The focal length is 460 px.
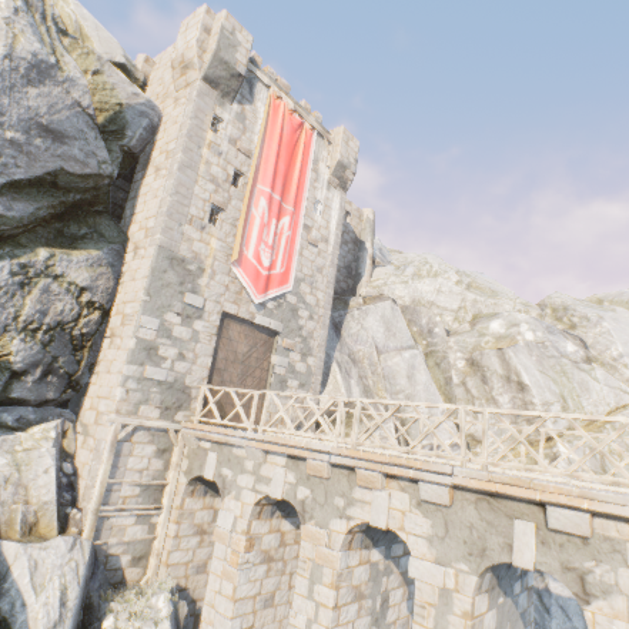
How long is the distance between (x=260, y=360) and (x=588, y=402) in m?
17.5

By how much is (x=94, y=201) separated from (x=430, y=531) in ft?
46.1

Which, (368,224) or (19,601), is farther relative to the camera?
(368,224)

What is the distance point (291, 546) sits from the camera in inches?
532

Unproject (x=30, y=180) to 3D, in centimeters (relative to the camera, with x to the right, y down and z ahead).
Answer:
(-774, -370, 1246)

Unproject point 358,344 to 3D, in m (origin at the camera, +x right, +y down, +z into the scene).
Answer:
(2.37, 1.53, 24.32)

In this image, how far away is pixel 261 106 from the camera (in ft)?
60.3

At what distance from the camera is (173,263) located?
1497 cm

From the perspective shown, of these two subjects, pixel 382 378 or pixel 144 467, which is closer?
pixel 144 467

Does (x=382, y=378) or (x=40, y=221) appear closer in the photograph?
(x=40, y=221)

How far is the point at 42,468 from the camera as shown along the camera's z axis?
484 inches

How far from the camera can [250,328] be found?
58.0ft

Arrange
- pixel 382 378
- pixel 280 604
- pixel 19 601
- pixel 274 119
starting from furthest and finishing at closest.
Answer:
pixel 382 378, pixel 274 119, pixel 280 604, pixel 19 601

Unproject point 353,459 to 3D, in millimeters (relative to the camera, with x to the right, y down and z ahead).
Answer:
(880, 3254, 10447)

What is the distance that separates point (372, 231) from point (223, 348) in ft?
51.7

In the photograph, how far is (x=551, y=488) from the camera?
785 centimetres

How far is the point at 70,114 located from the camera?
13441mm

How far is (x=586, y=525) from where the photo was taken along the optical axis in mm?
7472

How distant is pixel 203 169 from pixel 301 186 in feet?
17.1

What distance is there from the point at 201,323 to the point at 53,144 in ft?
22.4

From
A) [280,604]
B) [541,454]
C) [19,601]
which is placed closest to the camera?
[19,601]

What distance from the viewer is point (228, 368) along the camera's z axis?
16803 mm

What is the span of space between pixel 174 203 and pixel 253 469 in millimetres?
8794
